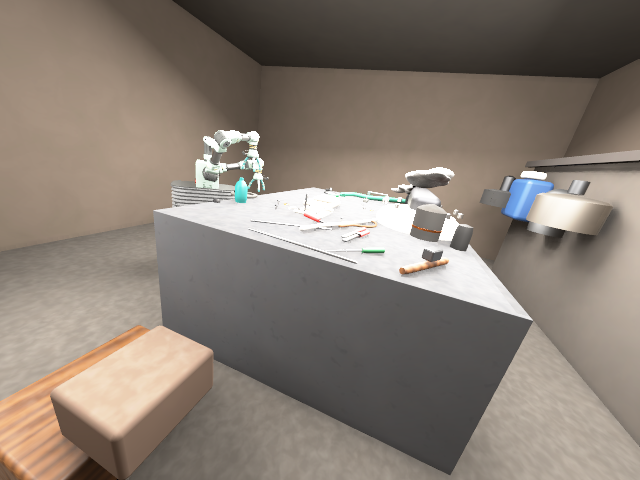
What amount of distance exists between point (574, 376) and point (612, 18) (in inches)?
118.71

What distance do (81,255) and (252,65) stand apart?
4.077m

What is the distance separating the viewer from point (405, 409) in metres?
0.986

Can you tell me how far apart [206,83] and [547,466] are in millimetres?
5011

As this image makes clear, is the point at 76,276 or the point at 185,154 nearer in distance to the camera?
the point at 76,276

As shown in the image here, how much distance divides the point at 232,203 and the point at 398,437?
158.5cm

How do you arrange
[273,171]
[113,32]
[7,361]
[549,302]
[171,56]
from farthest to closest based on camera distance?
[273,171], [171,56], [113,32], [549,302], [7,361]

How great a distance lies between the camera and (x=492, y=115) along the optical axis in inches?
138.42

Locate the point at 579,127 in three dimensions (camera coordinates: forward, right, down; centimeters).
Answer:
(318.7, 353.6, -153.3)

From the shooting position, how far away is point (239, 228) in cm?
114.4

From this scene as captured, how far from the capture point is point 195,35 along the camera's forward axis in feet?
10.443

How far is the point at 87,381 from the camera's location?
729 mm

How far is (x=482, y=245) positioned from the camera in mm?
4001

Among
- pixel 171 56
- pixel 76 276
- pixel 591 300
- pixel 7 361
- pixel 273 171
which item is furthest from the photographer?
pixel 273 171

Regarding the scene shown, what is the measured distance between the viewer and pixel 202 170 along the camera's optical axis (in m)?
1.917

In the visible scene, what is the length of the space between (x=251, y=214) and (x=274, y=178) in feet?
12.640

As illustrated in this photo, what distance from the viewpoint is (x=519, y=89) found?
3.339m

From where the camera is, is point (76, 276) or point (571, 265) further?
point (571, 265)

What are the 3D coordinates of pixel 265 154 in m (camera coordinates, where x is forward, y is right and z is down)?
(4.975, -1.159, -1.819)

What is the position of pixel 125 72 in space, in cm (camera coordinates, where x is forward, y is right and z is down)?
(256.8, -213.6, -183.9)

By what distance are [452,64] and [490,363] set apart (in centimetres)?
402.0

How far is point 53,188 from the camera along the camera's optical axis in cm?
226.8
